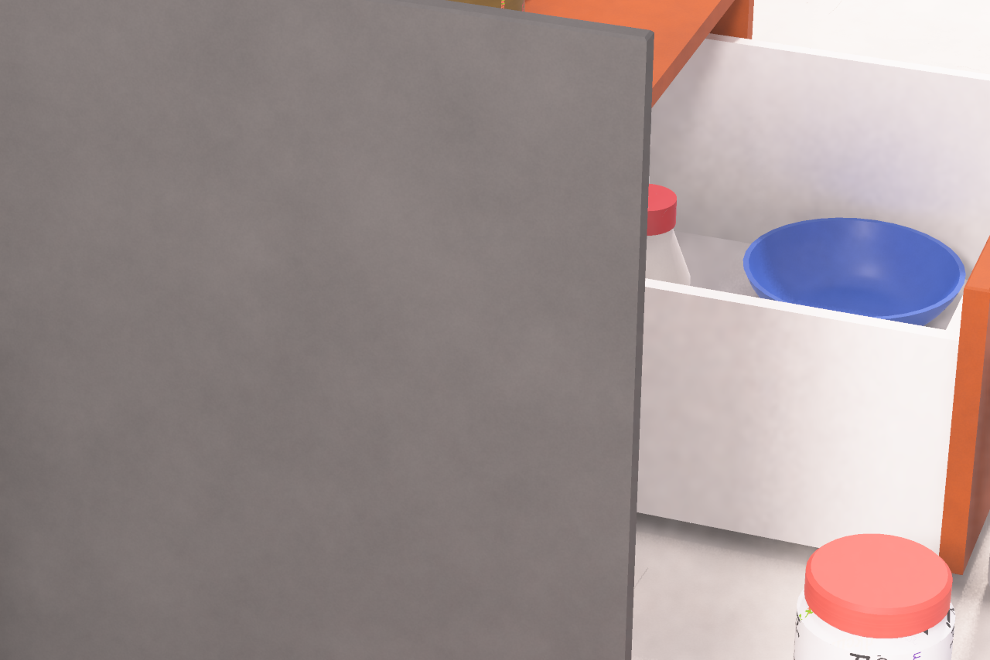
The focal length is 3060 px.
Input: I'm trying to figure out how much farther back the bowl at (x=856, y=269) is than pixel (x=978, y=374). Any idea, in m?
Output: 0.3 metres
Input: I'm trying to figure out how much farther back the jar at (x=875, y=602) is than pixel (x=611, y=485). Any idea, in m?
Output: 0.2 metres
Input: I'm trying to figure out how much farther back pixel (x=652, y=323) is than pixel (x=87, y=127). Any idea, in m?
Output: 0.4 metres
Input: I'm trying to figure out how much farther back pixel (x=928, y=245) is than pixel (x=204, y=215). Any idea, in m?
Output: 0.6 metres
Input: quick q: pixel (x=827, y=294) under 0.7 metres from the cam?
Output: no
